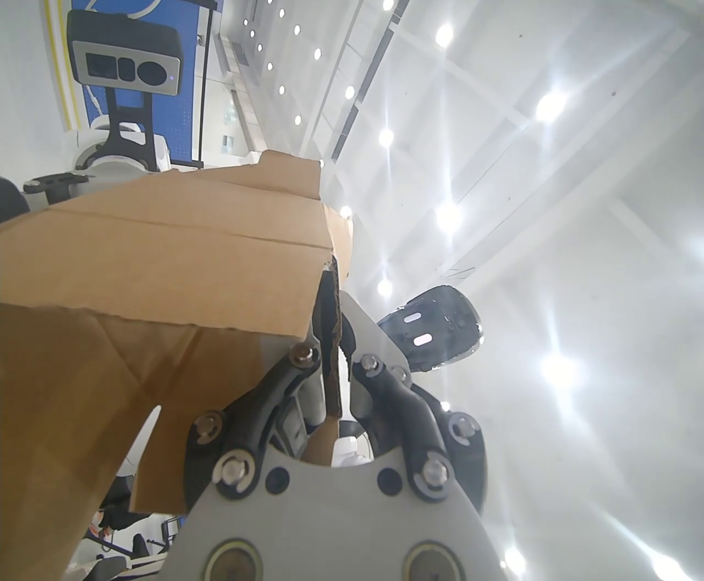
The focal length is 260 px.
The range from the camera to point x=363, y=214 is 5.4 m.
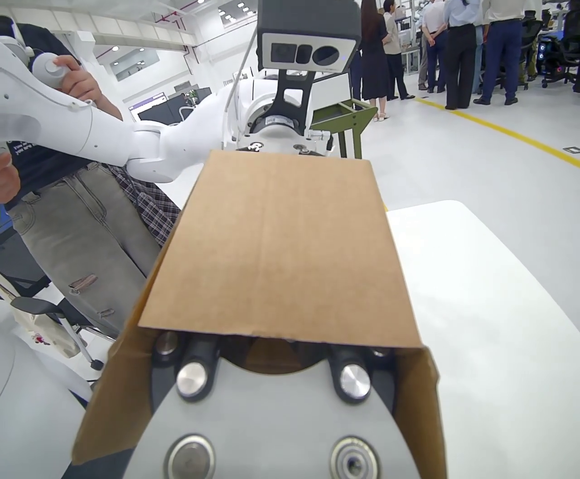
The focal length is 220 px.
The range from the camera to point x=61, y=158 is 0.4 m.
